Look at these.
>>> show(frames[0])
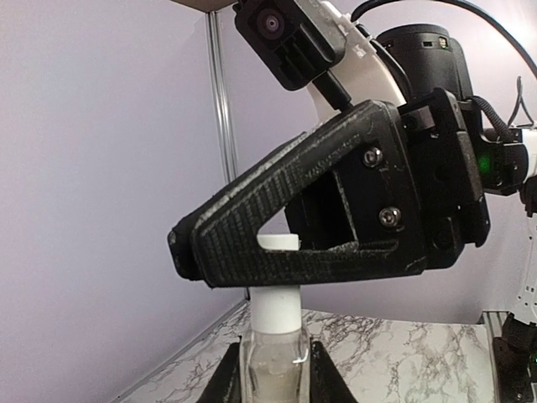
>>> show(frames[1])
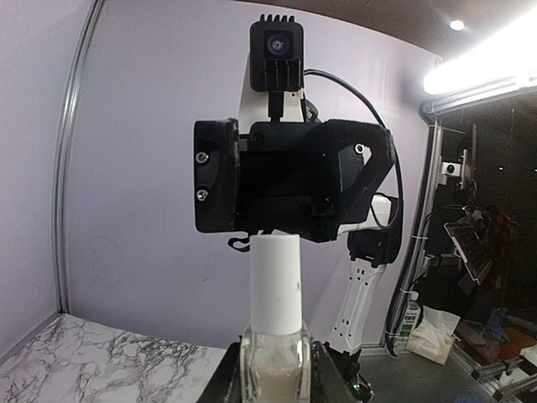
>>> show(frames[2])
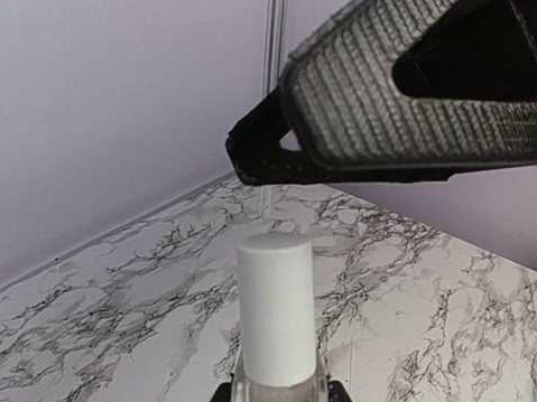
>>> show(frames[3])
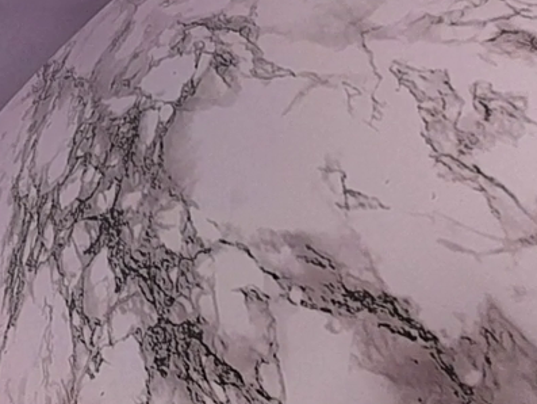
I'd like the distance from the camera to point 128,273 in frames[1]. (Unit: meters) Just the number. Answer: 0.693
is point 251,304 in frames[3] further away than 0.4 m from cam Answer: No.
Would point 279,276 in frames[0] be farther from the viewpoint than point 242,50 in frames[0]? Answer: No.
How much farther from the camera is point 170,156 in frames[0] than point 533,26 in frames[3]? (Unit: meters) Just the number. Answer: 0.503
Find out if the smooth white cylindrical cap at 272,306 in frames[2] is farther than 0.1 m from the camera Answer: No.
